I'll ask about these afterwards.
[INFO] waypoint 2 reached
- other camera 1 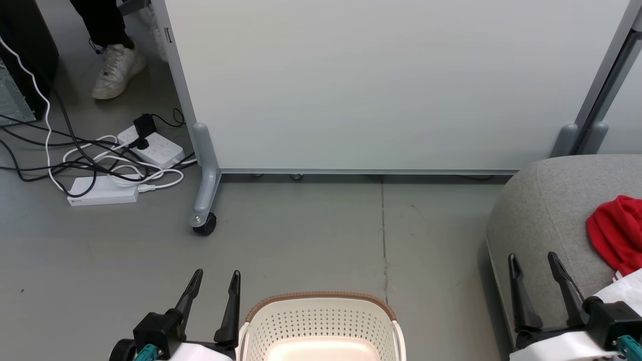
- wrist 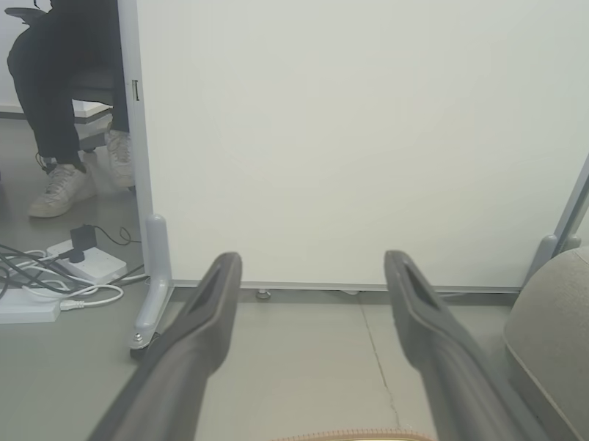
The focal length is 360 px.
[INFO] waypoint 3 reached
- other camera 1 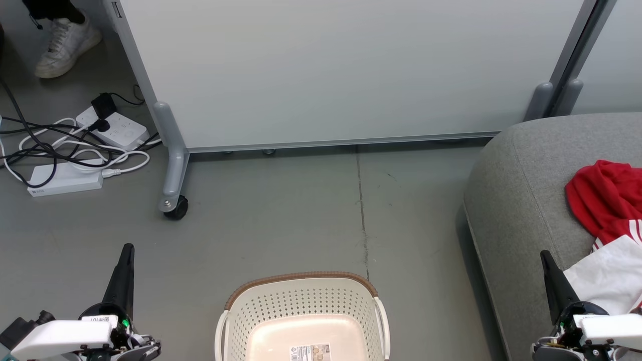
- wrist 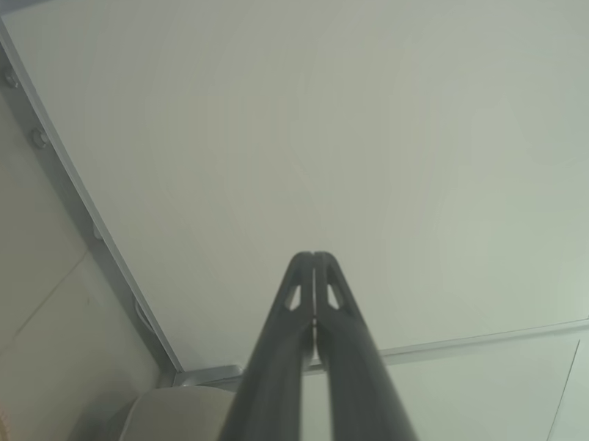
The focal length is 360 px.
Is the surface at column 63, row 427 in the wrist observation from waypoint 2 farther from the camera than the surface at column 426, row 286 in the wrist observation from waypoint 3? No.
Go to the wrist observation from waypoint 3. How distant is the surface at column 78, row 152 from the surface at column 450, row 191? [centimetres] 71.0 centimeters.
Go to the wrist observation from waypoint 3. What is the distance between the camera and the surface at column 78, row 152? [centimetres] 68.0 centimeters.
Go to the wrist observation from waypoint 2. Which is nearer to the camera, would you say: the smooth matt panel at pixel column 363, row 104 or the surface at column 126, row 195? The smooth matt panel at pixel column 363, row 104.
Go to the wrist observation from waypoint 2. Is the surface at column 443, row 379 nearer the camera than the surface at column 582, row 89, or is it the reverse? The surface at column 443, row 379.
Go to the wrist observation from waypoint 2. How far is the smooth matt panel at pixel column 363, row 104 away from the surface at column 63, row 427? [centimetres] 73.7 centimeters.
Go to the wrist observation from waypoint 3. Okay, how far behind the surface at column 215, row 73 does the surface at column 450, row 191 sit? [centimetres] 9.5 centimeters.
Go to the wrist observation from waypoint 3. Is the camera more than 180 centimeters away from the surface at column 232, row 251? No.
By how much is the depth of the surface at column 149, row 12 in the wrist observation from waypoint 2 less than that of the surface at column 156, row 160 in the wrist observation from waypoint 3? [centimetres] 12.1 centimeters.
